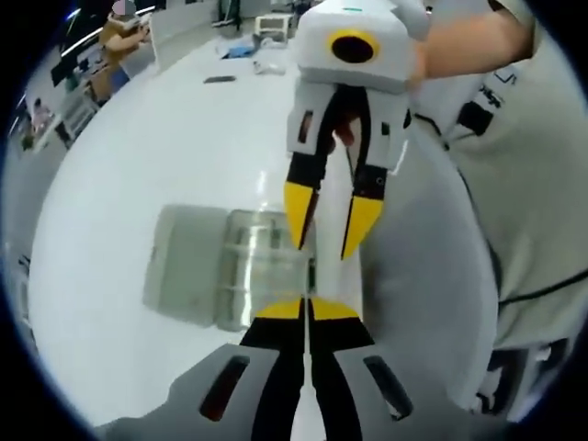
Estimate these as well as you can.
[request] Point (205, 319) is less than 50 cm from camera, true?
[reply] yes
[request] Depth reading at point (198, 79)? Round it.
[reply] approximately 54 cm
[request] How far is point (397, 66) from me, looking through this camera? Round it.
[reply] approximately 8 cm
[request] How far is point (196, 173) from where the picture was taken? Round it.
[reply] approximately 34 cm
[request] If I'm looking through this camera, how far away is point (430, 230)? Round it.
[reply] approximately 24 cm
